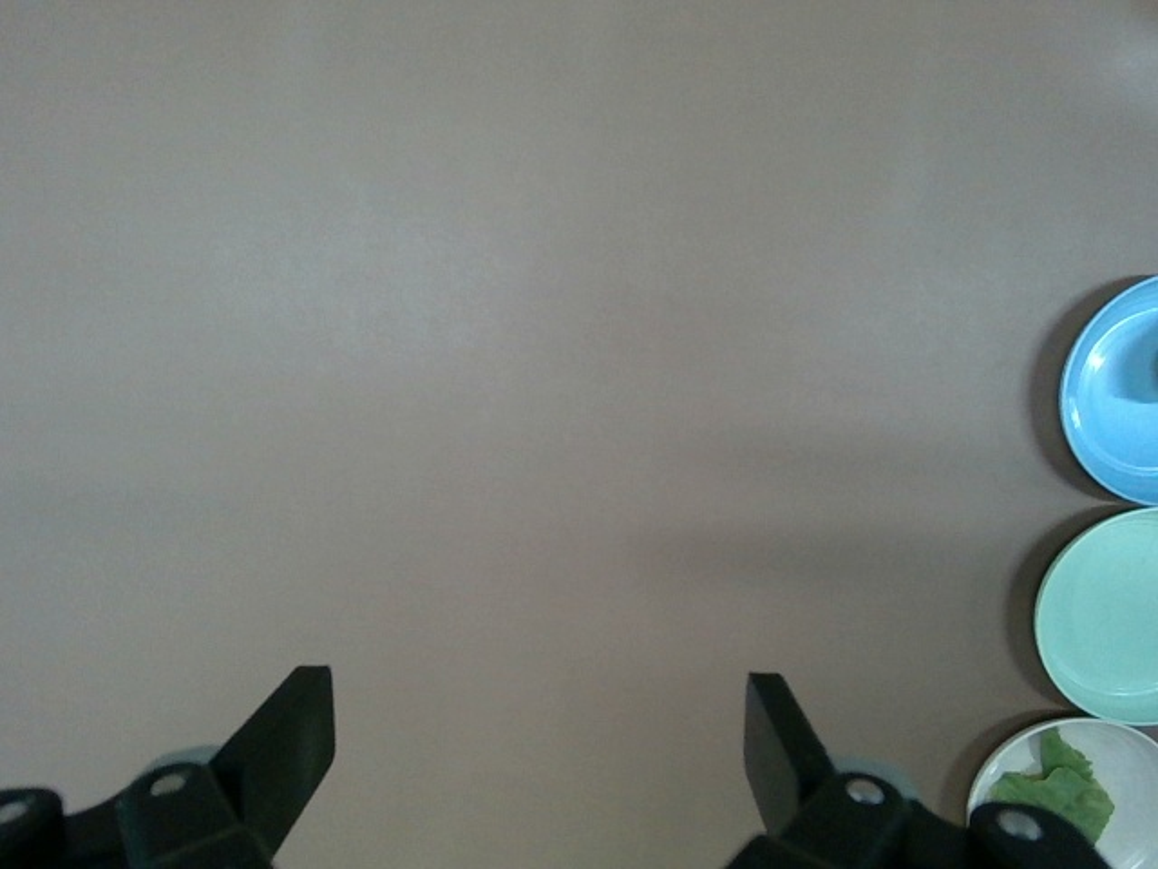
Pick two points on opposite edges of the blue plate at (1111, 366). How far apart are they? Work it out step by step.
Physical span ~ 15.6 cm
Edge pixels: (1109, 305), (1109, 489)
Apparent span = 489 - 305 = 184 px
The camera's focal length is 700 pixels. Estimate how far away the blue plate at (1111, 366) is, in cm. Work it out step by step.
Distance from the camera = focal length * physical span / apparent span = 700 * 15.6 / 184 = 59.3 cm
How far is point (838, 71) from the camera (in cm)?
57.6
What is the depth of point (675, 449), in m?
0.614
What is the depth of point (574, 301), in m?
0.600
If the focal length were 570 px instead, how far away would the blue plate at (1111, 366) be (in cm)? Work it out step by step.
Distance from the camera = focal length * physical span / apparent span = 570 * 15.6 / 184 = 48.3 cm
